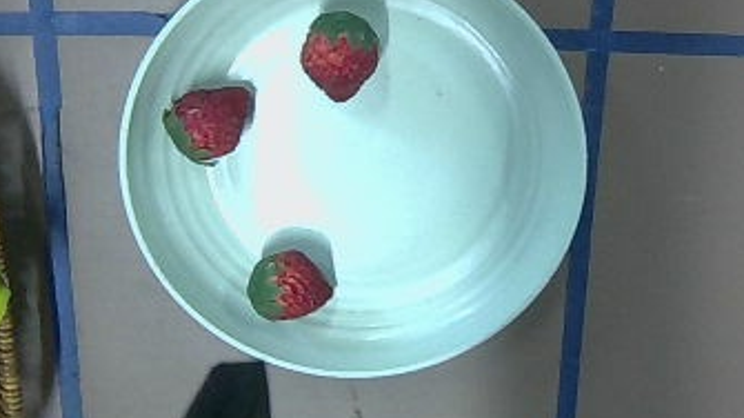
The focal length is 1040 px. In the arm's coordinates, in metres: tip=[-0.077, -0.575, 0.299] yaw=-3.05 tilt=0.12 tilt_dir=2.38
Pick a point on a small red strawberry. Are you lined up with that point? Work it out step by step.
Small red strawberry: at (338, 52)
Where the gripper would land: (494, 19)
Error right in the picture ≈ -0.064 m
Error up in the picture ≈ -0.008 m
Picture right, in the arm's axes = (cos(yaw), sin(yaw)) = (cos(-3.05), sin(-3.05)) = (-0.996, -0.091)
Picture up, in the arm's axes = (-sin(yaw), cos(yaw)) = (0.091, -0.996)
Move = error right · picture right + error up · picture up = -0.064 · (-0.996, -0.091) + (-0.008) · (0.091, -0.996) = (0.063, 0.014) m
New position = tip + move = (-0.077, -0.575) + (0.063, 0.014) = (-0.014, -0.561) m
Distance to move = √(0.063² + 0.014²) = 0.065 m
Lined up (within 0.02 m)? 0.065 ≥ 0.02, so no
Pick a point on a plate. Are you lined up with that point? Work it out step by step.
Plate: at (431, 190)
Where the gripper would land: (494, 19)
Error right in the picture ≈ -0.029 m
Error up in the picture ≈ -0.080 m
Picture right, in the arm's axes = (cos(yaw), sin(yaw)) = (cos(-3.05), sin(-3.05)) = (-0.996, -0.091)
Picture up, in the arm's axes = (-sin(yaw), cos(yaw)) = (0.091, -0.996)
Move = error right · picture right + error up · picture up = -0.029 · (-0.996, -0.091) + (-0.080) · (0.091, -0.996) = (0.022, 0.082) m
New position = tip + move = (-0.077, -0.575) + (0.022, 0.082) = (-0.055, -0.493) m
Distance to move = √(0.022² + 0.082²) = 0.085 m
Lined up (within 0.02 m)? 0.085 ≥ 0.02, so no
